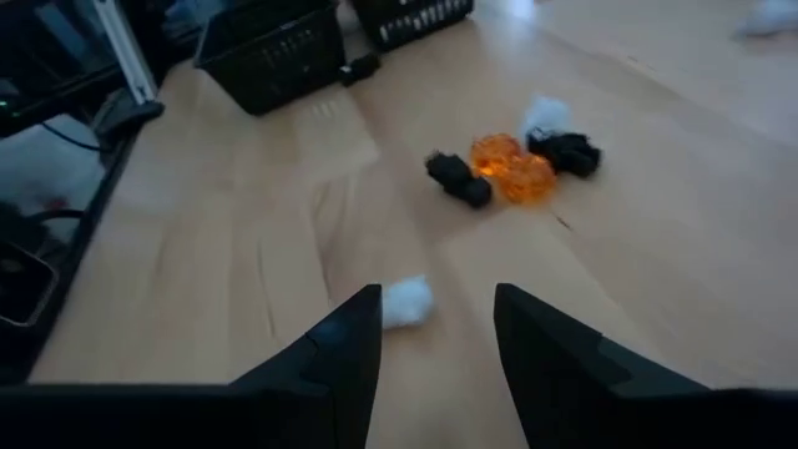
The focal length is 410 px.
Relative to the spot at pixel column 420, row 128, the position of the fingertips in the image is lower.
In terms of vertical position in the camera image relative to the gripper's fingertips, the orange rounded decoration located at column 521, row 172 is further up.
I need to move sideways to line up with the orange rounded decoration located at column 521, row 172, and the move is 4.0 cm to the right.
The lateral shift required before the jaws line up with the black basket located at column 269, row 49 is 10.3 cm to the left.
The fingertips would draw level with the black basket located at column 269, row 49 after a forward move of 21.3 cm.
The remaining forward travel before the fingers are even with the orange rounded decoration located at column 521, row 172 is 7.5 cm.
